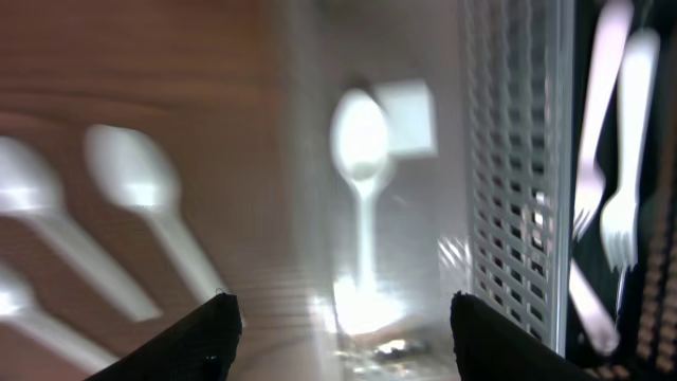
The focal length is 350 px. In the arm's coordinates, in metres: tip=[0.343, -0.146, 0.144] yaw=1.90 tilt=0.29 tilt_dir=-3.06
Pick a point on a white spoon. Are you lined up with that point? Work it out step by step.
White spoon: pixel (130, 167)
Where the gripper would land: (323, 198)
Gap right in the image ≈ -0.135 m
Gap up in the image ≈ 0.023 m
Image right, in the arm's axes = (cos(yaw), sin(yaw)) = (cos(1.90), sin(1.90)) = (-0.323, 0.946)
Image up, in the arm's axes = (-sin(yaw), cos(yaw)) = (-0.946, -0.323)
Move = gap right × image right + gap up × image up = -0.135 × (-0.323, 0.946) + 0.023 × (-0.946, -0.323) = (0.022, -0.135) m
New position = tip + move = (0.343, -0.146) + (0.022, -0.135) = (0.365, -0.281) m
Distance to move = √(0.022² + (-0.135)²) = 0.137 m
Lined up (within 0.02 m)? 0.137 ≥ 0.02, so no
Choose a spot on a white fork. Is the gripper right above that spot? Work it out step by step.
White fork: pixel (611, 51)
Where the gripper would land: (323, 198)
Gap right in the image ≈ 0.192 m
Gap up in the image ≈ 0.105 m
Image right, in the arm's axes = (cos(yaw), sin(yaw)) = (cos(1.90), sin(1.90)) = (-0.323, 0.946)
Image up, in the arm's axes = (-sin(yaw), cos(yaw)) = (-0.946, -0.323)
Move = gap right × image right + gap up × image up = 0.192 × (-0.323, 0.946) + 0.105 × (-0.946, -0.323) = (-0.161, 0.148) m
New position = tip + move = (0.343, -0.146) + (-0.161, 0.148) = (0.182, 0.002) m
Distance to move = √((-0.161)² + 0.148²) = 0.219 m
Lined up (within 0.02 m)? 0.219 ≥ 0.02, so no
